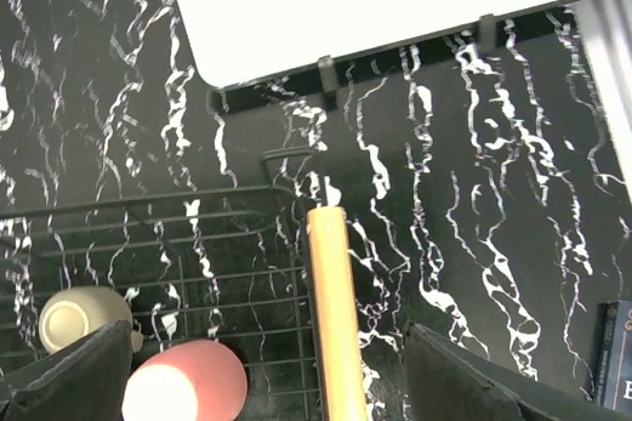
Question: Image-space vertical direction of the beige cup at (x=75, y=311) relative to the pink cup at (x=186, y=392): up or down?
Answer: up

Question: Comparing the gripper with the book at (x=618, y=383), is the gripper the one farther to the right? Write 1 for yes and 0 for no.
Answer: 0

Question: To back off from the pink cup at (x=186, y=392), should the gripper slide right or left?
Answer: right

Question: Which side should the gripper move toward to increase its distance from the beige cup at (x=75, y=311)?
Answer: right

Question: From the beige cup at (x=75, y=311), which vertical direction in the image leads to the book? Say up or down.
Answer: down

